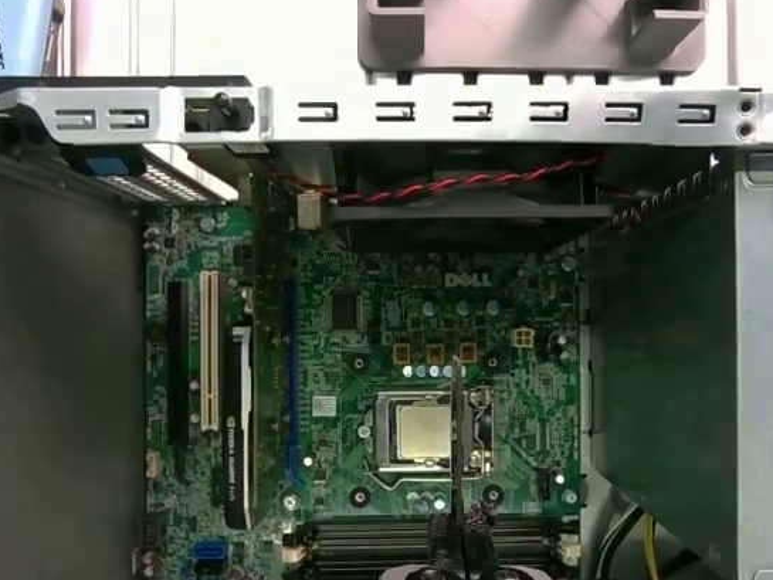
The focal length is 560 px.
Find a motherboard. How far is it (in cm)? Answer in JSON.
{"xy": [304, 352], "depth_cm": 31.5}
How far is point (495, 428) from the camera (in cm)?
31.6
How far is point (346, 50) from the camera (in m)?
0.331
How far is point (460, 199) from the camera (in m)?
0.173
